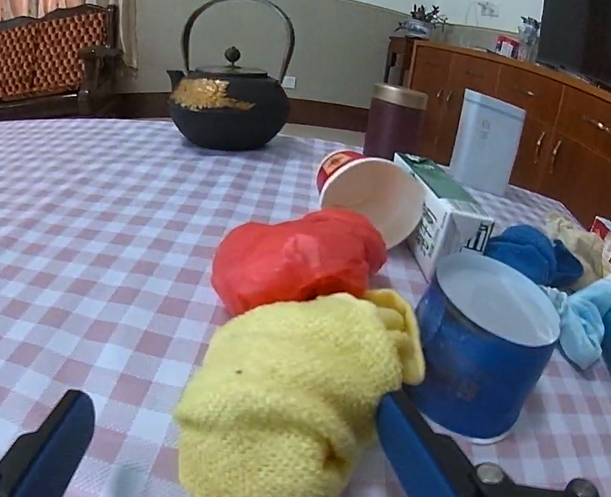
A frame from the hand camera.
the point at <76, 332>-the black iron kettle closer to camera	The point at <76, 332>
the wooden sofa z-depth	66.4 inches
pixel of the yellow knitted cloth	<293, 402>
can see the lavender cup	No
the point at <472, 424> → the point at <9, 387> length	8.1 inches
